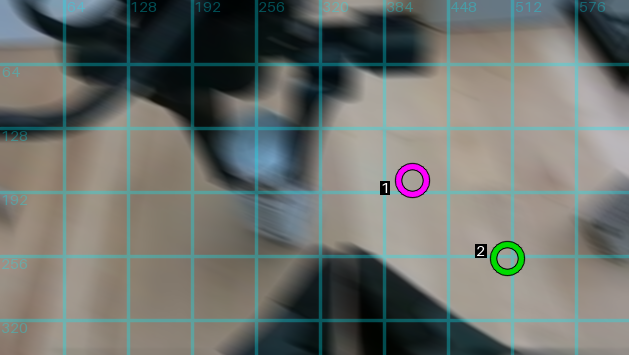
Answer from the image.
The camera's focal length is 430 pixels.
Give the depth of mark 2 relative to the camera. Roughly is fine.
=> 34cm
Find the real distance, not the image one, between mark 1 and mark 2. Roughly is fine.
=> 10cm
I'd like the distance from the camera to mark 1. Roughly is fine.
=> 38cm
